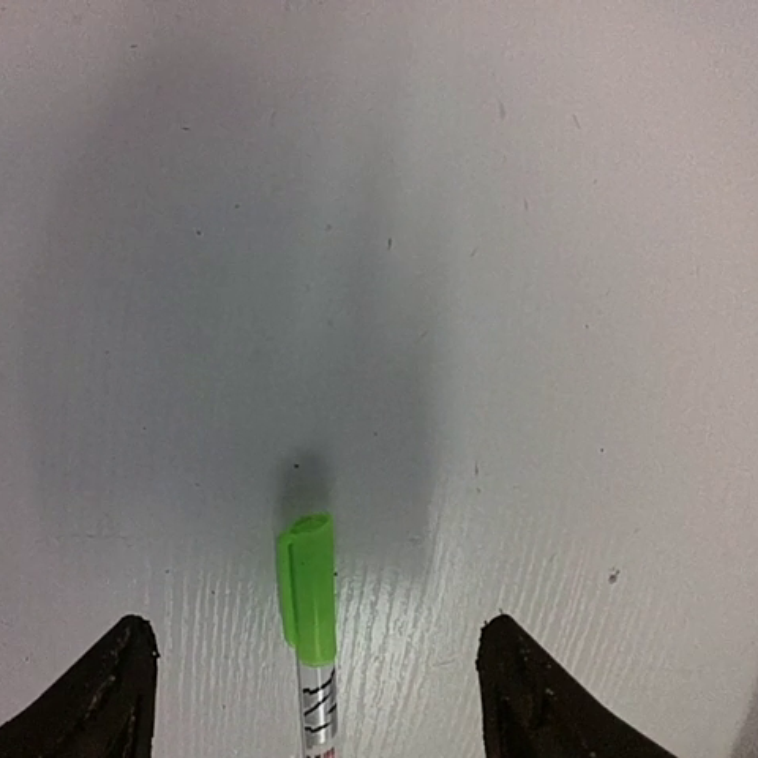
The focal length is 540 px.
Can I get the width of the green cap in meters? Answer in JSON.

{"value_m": 0.014}

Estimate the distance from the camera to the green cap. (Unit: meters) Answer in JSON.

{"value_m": 0.131}

